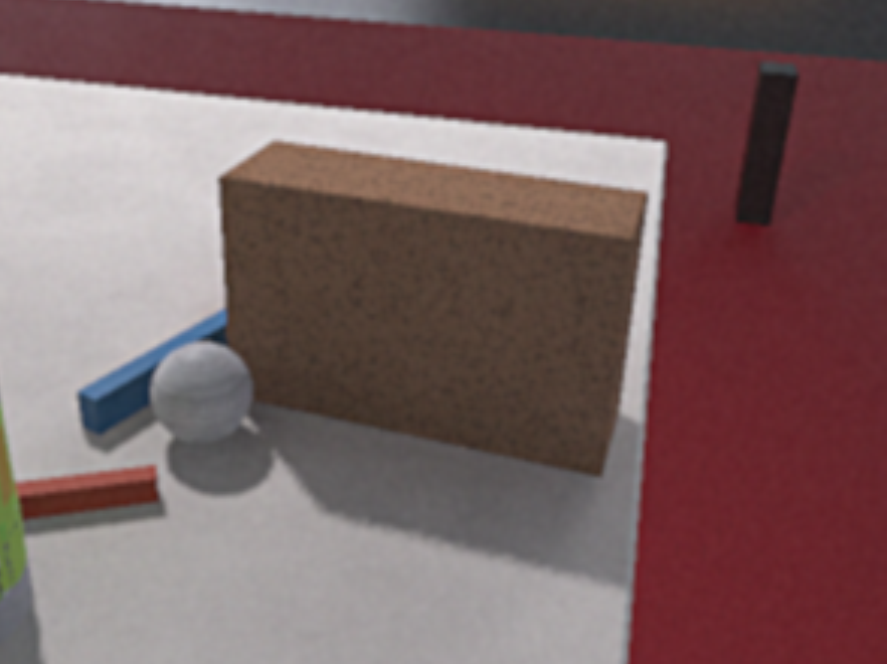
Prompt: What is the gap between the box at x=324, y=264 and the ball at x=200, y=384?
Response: 0.8 centimeters

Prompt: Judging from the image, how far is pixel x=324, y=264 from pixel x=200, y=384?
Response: 6.6 centimeters

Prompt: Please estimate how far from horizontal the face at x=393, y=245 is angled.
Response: 90°

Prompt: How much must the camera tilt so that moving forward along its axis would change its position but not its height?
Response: 29°

